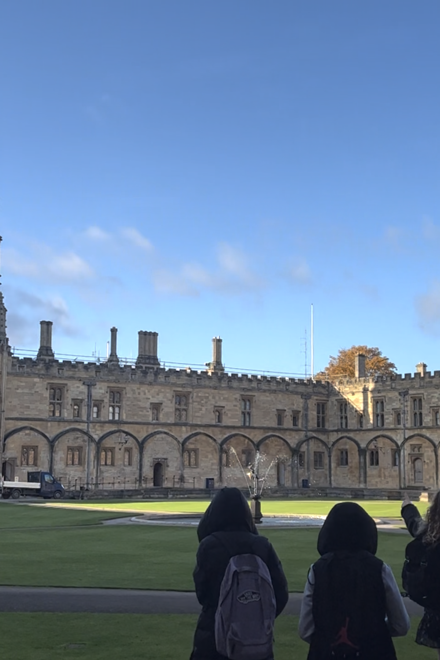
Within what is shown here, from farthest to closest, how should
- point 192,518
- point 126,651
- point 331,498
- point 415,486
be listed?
point 415,486, point 331,498, point 192,518, point 126,651

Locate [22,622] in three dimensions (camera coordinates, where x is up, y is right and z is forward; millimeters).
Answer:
(-3306, -2233, 9367)

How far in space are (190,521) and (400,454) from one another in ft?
105

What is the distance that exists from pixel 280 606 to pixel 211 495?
3997 cm

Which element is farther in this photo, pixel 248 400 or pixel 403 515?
pixel 248 400

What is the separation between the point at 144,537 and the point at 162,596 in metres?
8.01

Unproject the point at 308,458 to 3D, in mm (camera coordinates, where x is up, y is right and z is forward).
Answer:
(-8937, 6177, 57812)

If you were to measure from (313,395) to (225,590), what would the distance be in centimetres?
5424

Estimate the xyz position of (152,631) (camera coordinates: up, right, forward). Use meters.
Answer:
(-3.28, -0.74, 9.02)

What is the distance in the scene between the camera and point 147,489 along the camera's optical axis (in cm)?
4553

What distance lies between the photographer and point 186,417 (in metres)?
54.0

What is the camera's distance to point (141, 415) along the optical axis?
52188mm

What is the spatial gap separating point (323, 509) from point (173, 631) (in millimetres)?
23103

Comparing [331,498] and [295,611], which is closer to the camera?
[295,611]

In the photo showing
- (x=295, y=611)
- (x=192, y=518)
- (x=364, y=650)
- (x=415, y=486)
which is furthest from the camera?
(x=415, y=486)

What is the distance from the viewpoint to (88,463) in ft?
161

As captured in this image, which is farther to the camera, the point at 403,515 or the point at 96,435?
the point at 96,435

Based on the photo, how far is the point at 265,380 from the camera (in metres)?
57.3

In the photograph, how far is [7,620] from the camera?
9469 mm

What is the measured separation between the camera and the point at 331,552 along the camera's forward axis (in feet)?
17.9

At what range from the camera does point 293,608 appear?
1058cm

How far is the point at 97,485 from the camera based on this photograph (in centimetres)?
4922

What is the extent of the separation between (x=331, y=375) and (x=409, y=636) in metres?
57.8
